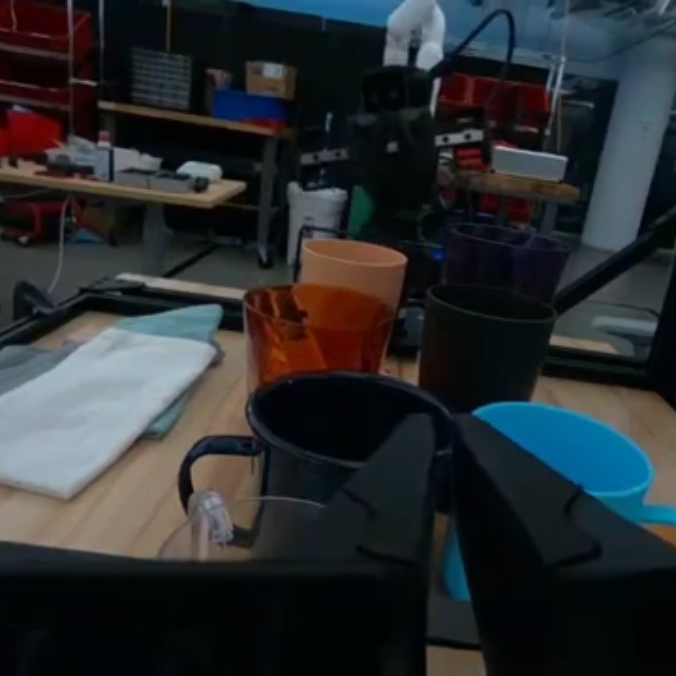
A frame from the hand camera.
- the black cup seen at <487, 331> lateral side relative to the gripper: Right
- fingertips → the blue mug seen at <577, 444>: 0.21m
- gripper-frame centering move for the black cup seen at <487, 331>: Right by 0.04m, down by 0.05m
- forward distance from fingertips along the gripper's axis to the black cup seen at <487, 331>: 0.21m
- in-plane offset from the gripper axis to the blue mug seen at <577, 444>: Right by 0.08m, down by 0.09m
